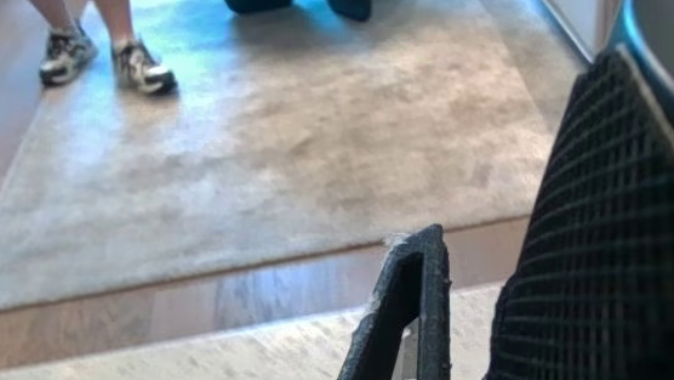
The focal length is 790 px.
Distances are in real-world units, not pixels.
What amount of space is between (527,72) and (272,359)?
2119 millimetres

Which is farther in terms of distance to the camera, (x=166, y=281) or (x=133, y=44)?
(x=133, y=44)

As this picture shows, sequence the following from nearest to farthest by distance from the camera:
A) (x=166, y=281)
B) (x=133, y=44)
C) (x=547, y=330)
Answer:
1. (x=547, y=330)
2. (x=166, y=281)
3. (x=133, y=44)

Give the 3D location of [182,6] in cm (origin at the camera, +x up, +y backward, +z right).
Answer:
(68.3, -318.6, -56.8)

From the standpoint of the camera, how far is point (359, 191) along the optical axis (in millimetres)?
1920

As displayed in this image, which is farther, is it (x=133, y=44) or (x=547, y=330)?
(x=133, y=44)

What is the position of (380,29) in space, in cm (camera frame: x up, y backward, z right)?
(53.2, -271.6, 15.5)

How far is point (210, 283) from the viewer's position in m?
1.728

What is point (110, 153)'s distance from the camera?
2306 millimetres

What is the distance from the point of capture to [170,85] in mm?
2604

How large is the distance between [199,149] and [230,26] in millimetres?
855

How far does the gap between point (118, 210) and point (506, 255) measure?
1.004m

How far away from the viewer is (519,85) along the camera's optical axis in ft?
7.318

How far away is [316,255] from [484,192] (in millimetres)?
421

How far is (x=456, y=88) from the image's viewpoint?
2.282 m

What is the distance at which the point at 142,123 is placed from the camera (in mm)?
2430

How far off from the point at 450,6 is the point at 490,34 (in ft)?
0.956

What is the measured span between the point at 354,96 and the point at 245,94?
0.352 m

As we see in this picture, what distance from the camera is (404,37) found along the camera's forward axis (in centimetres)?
262.9

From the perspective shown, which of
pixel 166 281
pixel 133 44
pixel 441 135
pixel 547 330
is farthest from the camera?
pixel 133 44

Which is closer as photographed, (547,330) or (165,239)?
(547,330)

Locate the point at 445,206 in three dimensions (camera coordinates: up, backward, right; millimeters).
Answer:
(-39, -1800, 253)

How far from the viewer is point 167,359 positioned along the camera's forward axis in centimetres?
29.1
